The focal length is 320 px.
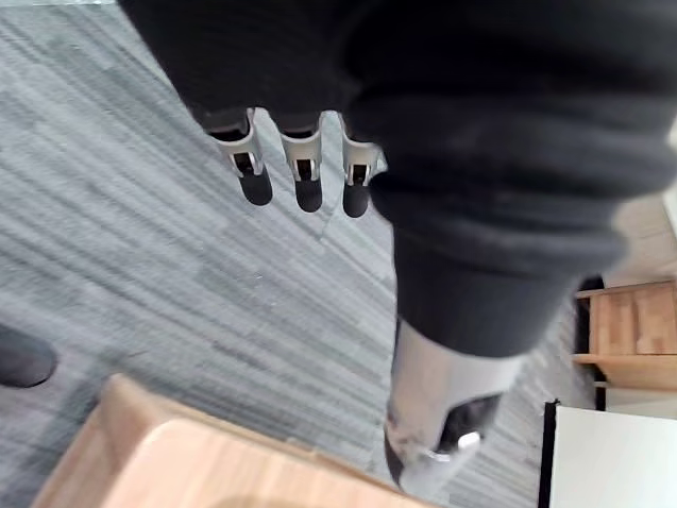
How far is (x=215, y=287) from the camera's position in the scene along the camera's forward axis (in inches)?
23.79

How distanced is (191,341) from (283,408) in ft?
0.750

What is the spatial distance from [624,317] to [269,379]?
1706 millimetres

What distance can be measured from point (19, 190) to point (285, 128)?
557 millimetres

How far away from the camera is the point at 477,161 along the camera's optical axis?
0.135 feet

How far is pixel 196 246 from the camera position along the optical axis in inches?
23.47

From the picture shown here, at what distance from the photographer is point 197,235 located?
1.971ft

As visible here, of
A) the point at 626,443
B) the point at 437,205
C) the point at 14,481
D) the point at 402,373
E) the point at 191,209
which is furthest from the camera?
the point at 626,443

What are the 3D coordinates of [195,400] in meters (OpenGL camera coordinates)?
(-0.246, -0.251, -0.550)

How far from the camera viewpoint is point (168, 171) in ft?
1.931

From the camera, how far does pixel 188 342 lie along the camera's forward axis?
560mm

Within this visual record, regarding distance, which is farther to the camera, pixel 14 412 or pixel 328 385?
pixel 328 385

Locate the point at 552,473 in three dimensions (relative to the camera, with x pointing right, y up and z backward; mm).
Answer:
(807, -830, -1165)

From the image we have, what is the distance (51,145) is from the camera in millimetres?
496

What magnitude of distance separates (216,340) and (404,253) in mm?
588

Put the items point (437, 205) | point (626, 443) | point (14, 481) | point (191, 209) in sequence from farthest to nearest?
point (626, 443) > point (191, 209) > point (14, 481) > point (437, 205)

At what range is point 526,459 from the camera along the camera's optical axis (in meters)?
1.158

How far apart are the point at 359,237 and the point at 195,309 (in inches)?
17.12

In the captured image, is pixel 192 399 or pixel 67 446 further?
pixel 192 399

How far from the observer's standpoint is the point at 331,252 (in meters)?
0.782

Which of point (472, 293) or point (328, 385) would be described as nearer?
point (472, 293)

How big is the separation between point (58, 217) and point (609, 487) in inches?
65.39

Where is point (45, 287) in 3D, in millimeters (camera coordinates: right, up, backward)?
(-414, -48, -463)
